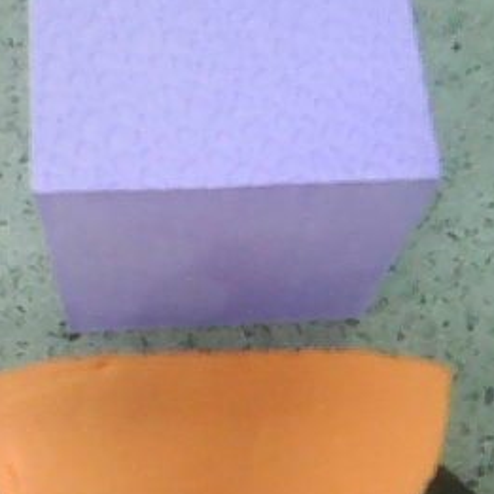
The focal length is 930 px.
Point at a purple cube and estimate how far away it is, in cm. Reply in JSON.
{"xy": [235, 156], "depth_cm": 13.5}
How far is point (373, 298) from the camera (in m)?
0.18
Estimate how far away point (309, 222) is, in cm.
14.6
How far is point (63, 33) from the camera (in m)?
0.14
